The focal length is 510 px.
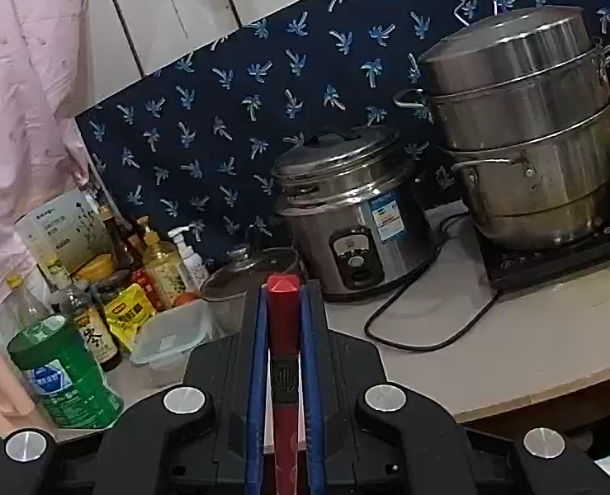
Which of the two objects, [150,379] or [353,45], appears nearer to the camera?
[150,379]

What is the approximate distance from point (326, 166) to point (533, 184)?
12.72 inches

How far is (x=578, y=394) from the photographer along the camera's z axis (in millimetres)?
625

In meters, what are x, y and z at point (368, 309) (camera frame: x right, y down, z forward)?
(0.105, 0.105, 0.847)

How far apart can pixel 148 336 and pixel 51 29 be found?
0.744 meters

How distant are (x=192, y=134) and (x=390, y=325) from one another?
63.9 cm

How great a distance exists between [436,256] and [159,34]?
0.826 m

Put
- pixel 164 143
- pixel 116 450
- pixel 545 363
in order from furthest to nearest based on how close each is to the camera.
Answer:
pixel 164 143
pixel 545 363
pixel 116 450

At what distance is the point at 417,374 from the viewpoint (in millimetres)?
643

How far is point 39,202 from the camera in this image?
107.6cm

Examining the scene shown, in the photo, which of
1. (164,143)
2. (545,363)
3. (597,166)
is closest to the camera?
(545,363)

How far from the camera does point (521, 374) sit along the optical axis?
557 mm

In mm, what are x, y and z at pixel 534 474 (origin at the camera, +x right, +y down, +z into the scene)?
(33, 34, 63)

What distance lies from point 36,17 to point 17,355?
768 mm

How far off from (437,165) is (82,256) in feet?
2.686

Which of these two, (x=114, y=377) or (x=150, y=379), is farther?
(x=114, y=377)

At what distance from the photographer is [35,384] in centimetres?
70.8

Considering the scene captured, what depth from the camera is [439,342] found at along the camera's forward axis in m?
0.684

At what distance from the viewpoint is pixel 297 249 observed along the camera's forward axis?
0.910 meters

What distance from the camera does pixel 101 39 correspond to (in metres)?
1.163

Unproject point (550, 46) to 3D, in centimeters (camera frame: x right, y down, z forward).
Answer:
(31.9, -24.6, 56.5)

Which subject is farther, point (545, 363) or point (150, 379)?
point (150, 379)

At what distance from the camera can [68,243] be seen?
42.40 inches
